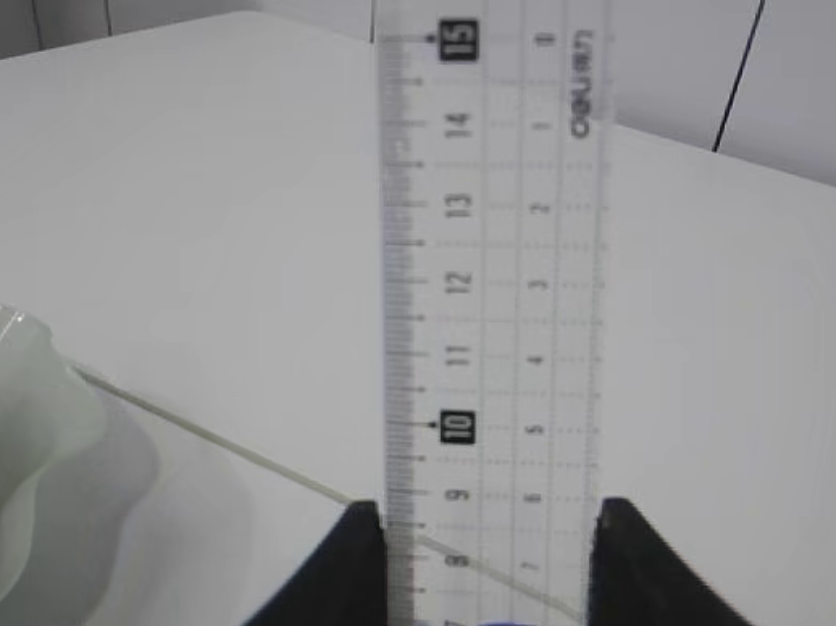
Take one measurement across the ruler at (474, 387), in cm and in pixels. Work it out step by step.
True size ≈ 2.9 cm
Endpoints: (386, 387), (597, 387)
Size in the image = 597 − 386 = 211 px
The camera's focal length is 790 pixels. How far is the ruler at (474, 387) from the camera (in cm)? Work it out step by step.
Depth = focal length × true size / size in the image = 790 × 2.9 / 211 = 10.9 cm
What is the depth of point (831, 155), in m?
0.748
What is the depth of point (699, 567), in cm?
33.3
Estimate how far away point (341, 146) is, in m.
0.655
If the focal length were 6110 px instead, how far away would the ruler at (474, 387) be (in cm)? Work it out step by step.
Depth = focal length × true size / size in the image = 6110 × 2.9 / 211 = 84.0 cm
